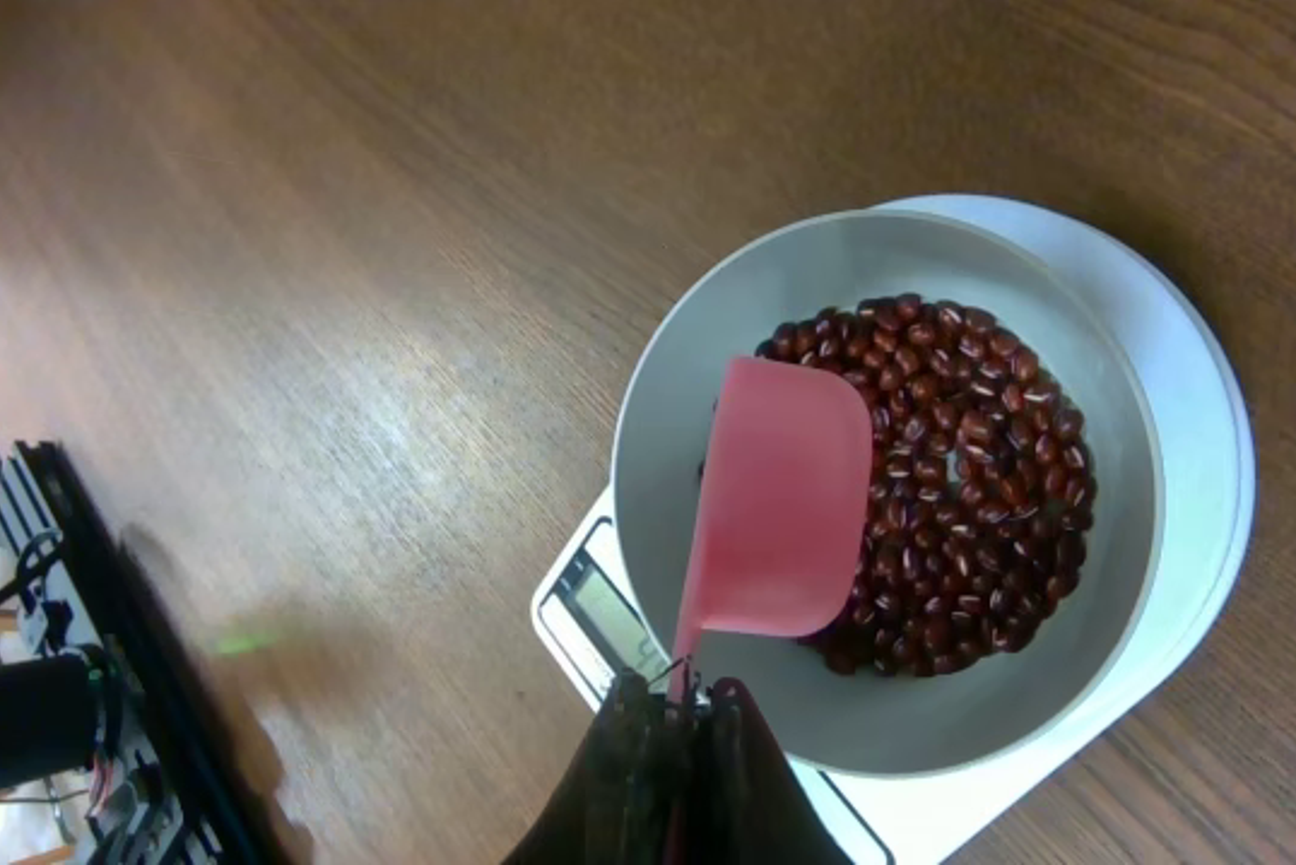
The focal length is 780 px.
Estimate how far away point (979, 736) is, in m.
0.16
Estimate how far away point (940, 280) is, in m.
0.19
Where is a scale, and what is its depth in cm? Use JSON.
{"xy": [897, 818], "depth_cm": 22.2}
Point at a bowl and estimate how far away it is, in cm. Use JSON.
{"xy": [863, 724], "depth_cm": 18.0}
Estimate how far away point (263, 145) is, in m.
0.43
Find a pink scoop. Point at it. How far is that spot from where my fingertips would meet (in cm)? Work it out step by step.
Where the fingertips would meet: pixel (692, 717), depth ~ 9.5 cm
Pink scoop: pixel (788, 451), depth ~ 12.2 cm
Forward = object depth - fingertip depth = 12.2 - 9.5 = 2.7 cm
Right of the fingertips ~ 1.5 cm
Down from the fingertips ~ -3.1 cm
Total distance = sqrt(forward**2 + right**2 + down**2) = sqrt(2.7**2 + 1.5**2 + (-3.1)**2) = 4.4 cm
